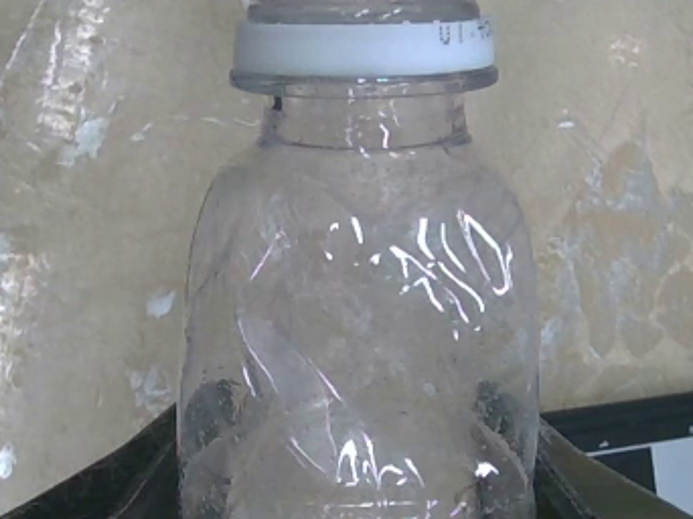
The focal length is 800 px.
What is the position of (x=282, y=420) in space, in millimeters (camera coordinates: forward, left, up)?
(87, 7, -18)

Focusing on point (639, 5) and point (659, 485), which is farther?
point (639, 5)

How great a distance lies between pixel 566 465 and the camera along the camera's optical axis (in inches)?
3.94

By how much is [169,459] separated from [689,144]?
10.59 inches

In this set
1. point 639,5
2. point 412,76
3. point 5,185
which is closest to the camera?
point 412,76

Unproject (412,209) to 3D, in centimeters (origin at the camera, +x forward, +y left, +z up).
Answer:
(8.8, -0.7, 0.5)

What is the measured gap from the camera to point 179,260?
0.269m

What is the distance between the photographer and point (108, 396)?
0.850ft

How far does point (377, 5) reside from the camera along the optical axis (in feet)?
0.280

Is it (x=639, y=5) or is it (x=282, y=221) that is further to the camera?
(x=639, y=5)

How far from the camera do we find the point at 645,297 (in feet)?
0.980

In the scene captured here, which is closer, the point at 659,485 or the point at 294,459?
the point at 294,459

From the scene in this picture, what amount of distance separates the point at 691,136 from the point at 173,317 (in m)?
0.209

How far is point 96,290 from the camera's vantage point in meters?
0.262

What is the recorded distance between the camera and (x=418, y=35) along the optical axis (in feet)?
0.279

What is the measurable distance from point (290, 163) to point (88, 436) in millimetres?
196

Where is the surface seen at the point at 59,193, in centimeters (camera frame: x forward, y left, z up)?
(26.4, 9.4, 2.1)

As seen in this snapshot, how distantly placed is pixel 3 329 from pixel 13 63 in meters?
0.087

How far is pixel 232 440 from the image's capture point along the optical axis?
9.0 cm

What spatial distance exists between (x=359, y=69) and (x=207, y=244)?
1.07 inches

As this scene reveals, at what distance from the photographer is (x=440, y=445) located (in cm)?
8.7

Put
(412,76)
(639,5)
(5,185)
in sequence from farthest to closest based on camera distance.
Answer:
(639,5) → (5,185) → (412,76)

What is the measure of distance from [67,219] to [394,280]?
202mm
